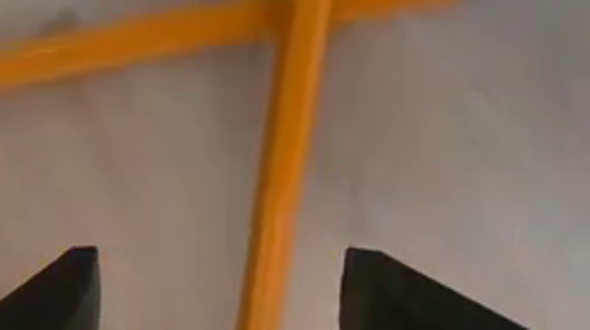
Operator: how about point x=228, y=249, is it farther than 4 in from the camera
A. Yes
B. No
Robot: A. Yes
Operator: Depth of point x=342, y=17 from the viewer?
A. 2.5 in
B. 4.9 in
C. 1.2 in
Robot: B. 4.9 in
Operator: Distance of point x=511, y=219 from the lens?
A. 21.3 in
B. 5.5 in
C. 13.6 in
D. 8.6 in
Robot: B. 5.5 in
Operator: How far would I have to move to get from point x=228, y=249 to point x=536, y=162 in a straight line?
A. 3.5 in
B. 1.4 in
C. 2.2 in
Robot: C. 2.2 in
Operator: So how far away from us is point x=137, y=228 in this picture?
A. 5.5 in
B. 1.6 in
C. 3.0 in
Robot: A. 5.5 in
